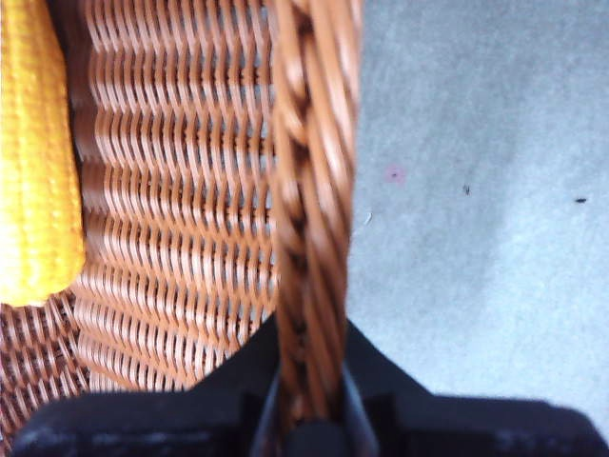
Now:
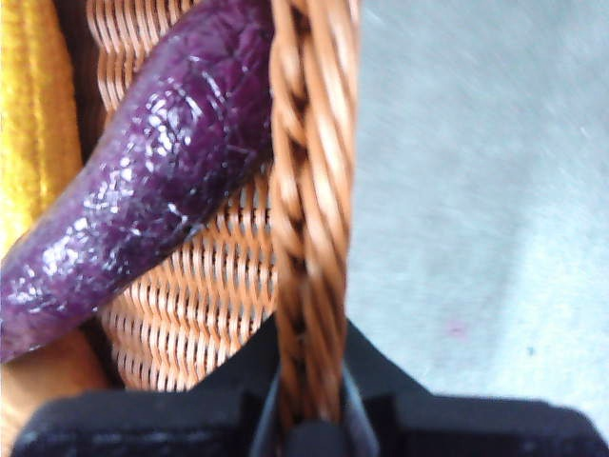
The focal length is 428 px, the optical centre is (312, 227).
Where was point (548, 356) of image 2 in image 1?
[482, 194]
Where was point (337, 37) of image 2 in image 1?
moved
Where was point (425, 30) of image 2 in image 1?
out of view
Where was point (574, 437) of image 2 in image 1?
on the gripper
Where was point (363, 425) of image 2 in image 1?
on the gripper
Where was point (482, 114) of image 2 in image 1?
out of view
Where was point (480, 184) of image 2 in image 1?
[423, 14]
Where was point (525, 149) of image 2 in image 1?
out of view
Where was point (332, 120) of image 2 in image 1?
moved
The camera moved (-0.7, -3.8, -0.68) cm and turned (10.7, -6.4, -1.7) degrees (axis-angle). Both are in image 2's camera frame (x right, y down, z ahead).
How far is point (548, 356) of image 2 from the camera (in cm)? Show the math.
Match in image 1: (482, 194)
Lens distortion: small
Corrected for the turn = (482, 194) rotated by (-10.7, 6.4, 1.7) degrees = (541, 281)
Parallax in y = 281 - 356 = -75 px
Pixels from centre = 281 - 227 = 54 px
Depth = (focal length * move down - pixels from centre * move ahead) / parallax = (428 * (-3.8) - 54 * (-0.68)) / (-75) = (-1626.4 - (-36.72)) / (-75) = -1589.68 / (-75) = 21.2 cm
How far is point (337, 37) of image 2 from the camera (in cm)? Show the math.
Match in image 1: it moved, so can't triangulate
Depth by eye ≈ 7.3 cm
